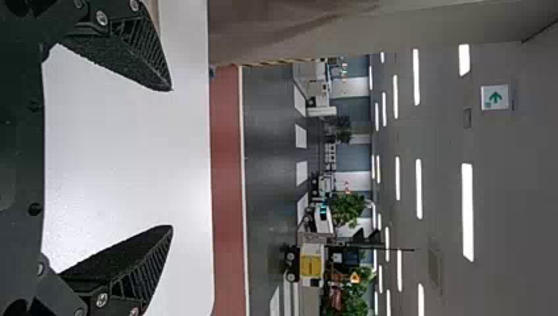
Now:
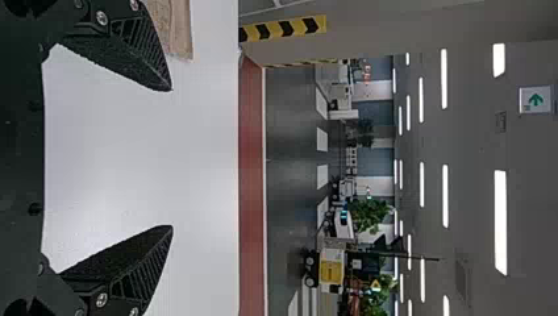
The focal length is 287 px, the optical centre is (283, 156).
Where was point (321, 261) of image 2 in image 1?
[302, 256]
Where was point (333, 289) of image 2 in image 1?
[314, 282]
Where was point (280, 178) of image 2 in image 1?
[260, 176]
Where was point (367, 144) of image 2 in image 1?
[346, 140]
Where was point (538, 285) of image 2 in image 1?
[500, 268]
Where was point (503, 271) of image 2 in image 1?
[470, 258]
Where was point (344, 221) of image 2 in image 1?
[323, 216]
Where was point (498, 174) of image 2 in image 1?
[464, 167]
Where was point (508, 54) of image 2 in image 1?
[472, 55]
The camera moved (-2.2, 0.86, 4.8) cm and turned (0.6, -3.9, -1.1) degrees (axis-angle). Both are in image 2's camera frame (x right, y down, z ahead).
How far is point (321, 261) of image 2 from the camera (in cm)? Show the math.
Match in image 1: (302, 256)
Lens distortion: small
Corrected for the turn = (302, 256) rotated by (-0.6, 3.9, 1.1) degrees = (320, 261)
Disparity in x = 320 − 321 = -1 px, too small to triangulate
Depth by eye ≈ 507.6 cm
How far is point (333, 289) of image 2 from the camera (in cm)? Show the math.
Match in image 1: (314, 282)
Lens distortion: small
Corrected for the turn = (314, 282) rotated by (-0.6, 3.9, 1.1) degrees = (332, 288)
Disparity in x = 332 − 333 = -1 px, too small to triangulate
Depth by eye ≈ 500.7 cm
